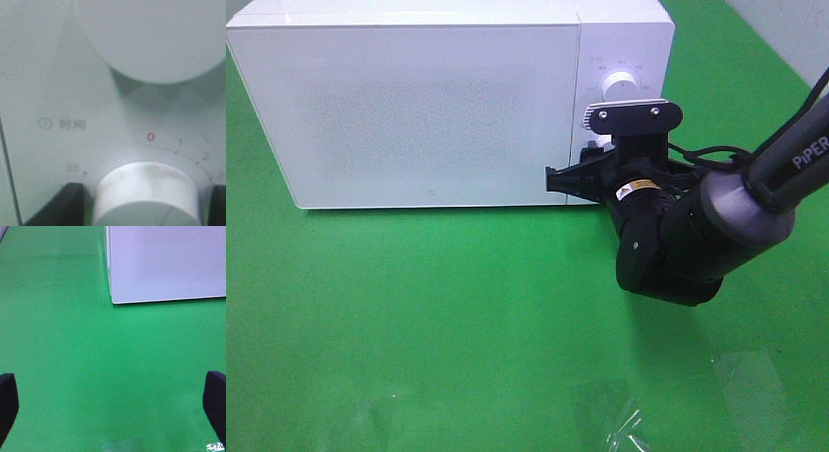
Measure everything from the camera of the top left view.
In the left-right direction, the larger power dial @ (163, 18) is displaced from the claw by 2 mm to the right.
